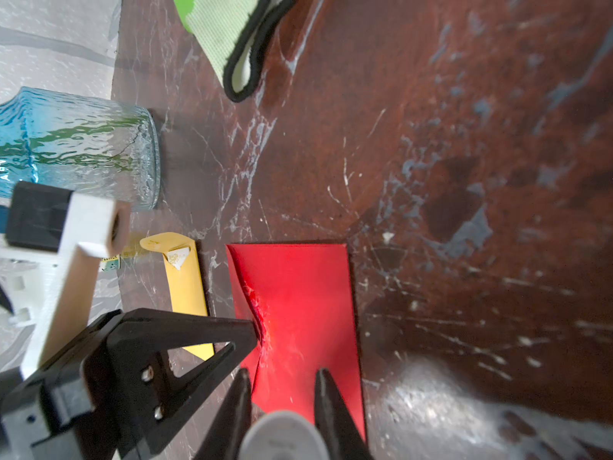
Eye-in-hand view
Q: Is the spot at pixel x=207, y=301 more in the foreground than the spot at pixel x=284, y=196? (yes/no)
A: No.
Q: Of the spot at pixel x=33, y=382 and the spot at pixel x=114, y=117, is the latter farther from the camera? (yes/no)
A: Yes.
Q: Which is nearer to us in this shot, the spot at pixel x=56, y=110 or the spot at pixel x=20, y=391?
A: The spot at pixel x=20, y=391.
